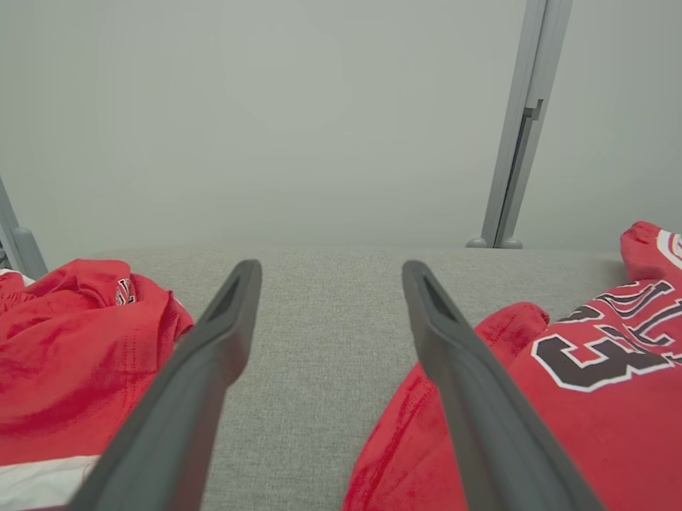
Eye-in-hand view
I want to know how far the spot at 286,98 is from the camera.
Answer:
61 cm from the camera.
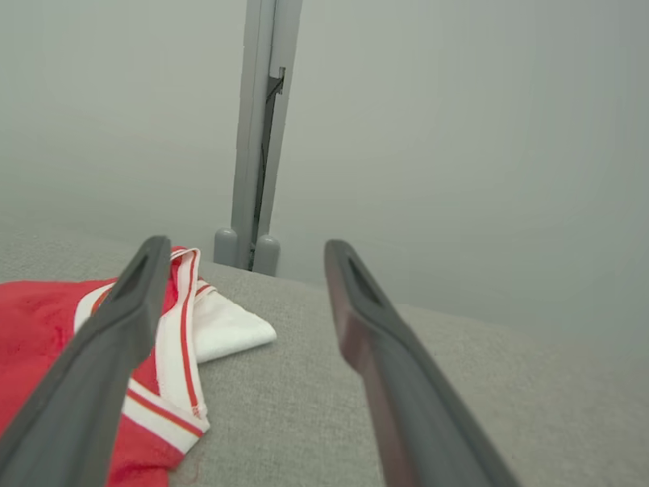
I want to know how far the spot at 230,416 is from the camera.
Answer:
22 cm from the camera.
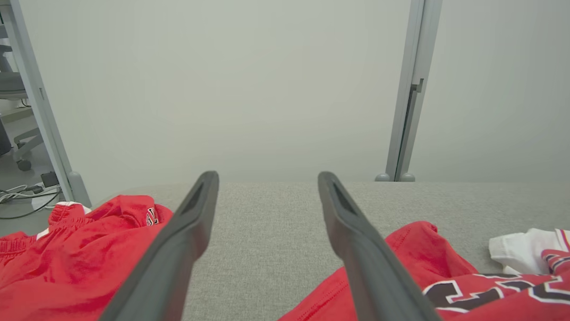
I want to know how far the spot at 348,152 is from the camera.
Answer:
73 cm from the camera.
